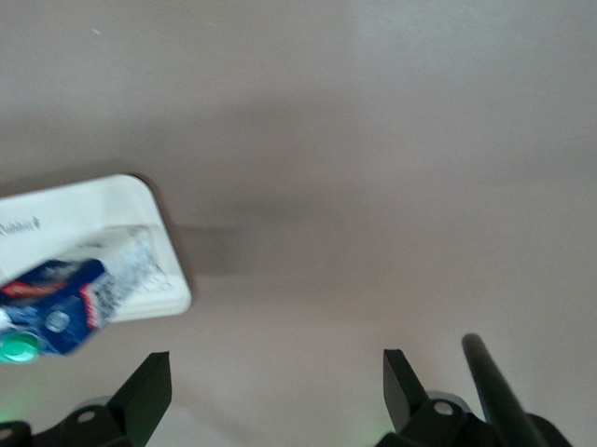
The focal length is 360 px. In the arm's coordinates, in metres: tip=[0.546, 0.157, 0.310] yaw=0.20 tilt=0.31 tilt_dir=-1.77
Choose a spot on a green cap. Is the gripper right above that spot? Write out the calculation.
Green cap: pixel (20, 348)
Spot straight below the gripper: (320, 176)
Offset right in the picture ≈ -0.253 m
Offset up in the picture ≈ -0.107 m
Picture right, in the arm's axes = (cos(yaw), sin(yaw)) = (cos(0.20), sin(0.20)) = (0.980, 0.199)
Picture up, in the arm's axes = (-sin(yaw), cos(yaw)) = (-0.199, 0.980)
Move = offset right × picture right + offset up × picture up = -0.253 × (0.980, 0.199) + (-0.107) × (-0.199, 0.980) = (-0.227, -0.155) m
New position = tip + move = (0.546, 0.157) + (-0.227, -0.155) = (0.319, 0.002) m
Distance to move = √((-0.227)² + (-0.155)²) = 0.275 m
Lined up (within 0.02 m)? 0.275 ≥ 0.02, so no
